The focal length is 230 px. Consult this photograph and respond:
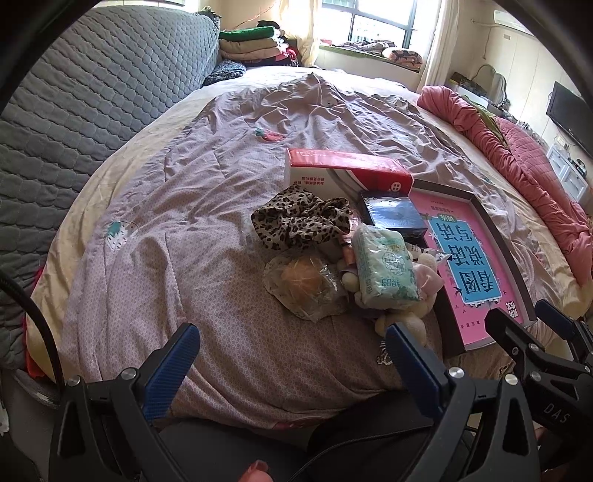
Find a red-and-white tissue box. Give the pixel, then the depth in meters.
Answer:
(344, 172), 0.270 meters

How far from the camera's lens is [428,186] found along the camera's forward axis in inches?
14.40

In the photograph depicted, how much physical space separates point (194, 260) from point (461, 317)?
34.9 centimetres

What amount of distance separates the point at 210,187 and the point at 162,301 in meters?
0.204

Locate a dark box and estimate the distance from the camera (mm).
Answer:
(395, 215), 255 mm

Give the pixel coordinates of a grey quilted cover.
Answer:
(74,111)

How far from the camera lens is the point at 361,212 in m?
0.281

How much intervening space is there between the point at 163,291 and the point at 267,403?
169 mm

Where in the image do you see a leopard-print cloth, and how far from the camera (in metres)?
(296, 218), 0.232 metres

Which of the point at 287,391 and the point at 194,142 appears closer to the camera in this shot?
the point at 287,391

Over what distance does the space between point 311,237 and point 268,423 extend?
0.191 m

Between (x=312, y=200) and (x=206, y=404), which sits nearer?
(x=206, y=404)

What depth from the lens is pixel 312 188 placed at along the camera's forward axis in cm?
28.1

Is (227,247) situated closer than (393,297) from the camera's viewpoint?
No

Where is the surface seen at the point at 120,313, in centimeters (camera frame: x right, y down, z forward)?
(-20.1, 6.3, 20.2)

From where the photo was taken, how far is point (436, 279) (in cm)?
19.8

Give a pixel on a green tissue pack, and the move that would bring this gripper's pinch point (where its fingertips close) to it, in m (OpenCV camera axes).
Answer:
(385, 267), offset (0.077, -0.028, 0.051)

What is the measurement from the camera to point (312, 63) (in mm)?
1819

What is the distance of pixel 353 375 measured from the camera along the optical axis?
0.658 ft

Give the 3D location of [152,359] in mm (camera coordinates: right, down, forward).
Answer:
(-58, 41, 73)

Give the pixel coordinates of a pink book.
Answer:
(478, 259)

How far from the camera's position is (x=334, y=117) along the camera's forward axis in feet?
1.762

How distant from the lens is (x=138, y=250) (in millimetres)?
254
